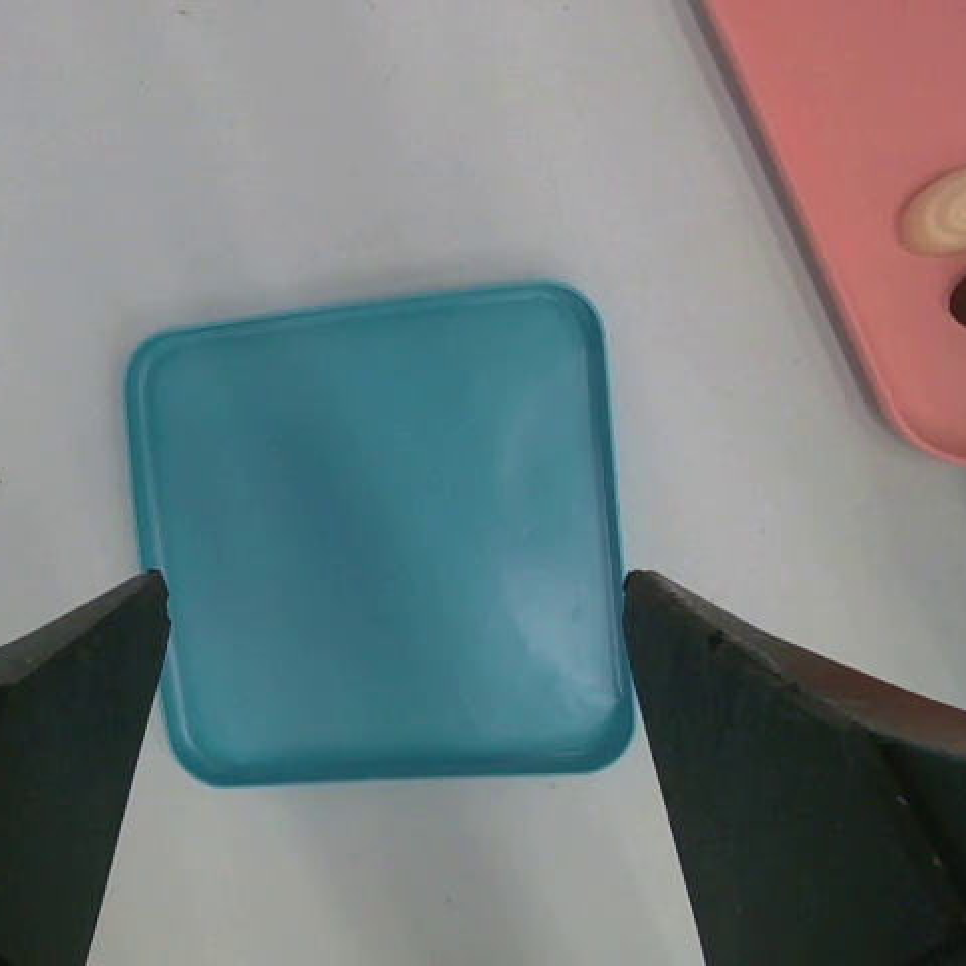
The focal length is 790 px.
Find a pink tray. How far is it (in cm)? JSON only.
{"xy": [874, 95], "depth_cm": 26.7}
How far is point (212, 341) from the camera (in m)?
0.307
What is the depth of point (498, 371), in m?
0.295
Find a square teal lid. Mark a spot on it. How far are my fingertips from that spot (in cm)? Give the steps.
Where the fingertips would meet: at (391, 583), depth: about 14.9 cm
Square teal lid: at (375, 484), depth: about 30.5 cm
Forward = object depth - fingertip depth = 30.5 - 14.9 = 15.6 cm
Right of the fingertips: about -0.8 cm
Down from the fingertips: about -2.0 cm
Straight-line distance = sqrt(forward^2 + right^2 + down^2) = sqrt(15.6^2 + (-0.8)^2 + (-2.0)^2) = 15.7 cm
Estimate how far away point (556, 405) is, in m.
0.294
